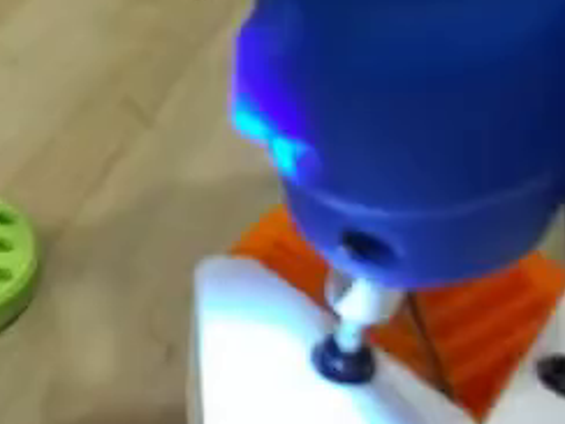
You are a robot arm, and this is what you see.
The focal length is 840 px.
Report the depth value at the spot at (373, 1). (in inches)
Around 4.0 in
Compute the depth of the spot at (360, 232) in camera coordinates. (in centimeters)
Around 13.0 cm
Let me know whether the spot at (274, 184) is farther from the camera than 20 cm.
Yes
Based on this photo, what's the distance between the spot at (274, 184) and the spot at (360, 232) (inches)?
Around 13.7 in
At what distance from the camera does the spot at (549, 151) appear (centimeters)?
Around 11.8 cm
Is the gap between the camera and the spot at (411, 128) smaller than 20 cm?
Yes
